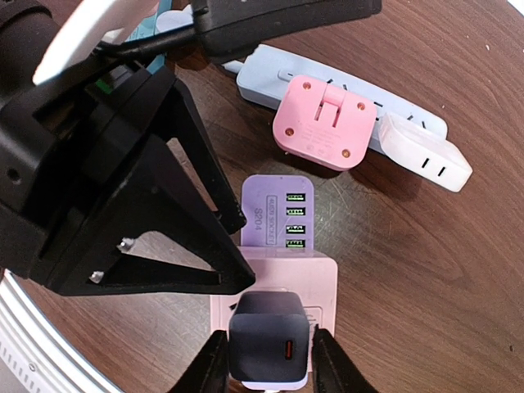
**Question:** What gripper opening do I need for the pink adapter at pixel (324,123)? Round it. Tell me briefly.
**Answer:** I'd say 6 cm.

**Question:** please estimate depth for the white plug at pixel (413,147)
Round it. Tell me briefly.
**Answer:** The depth is 14 cm.

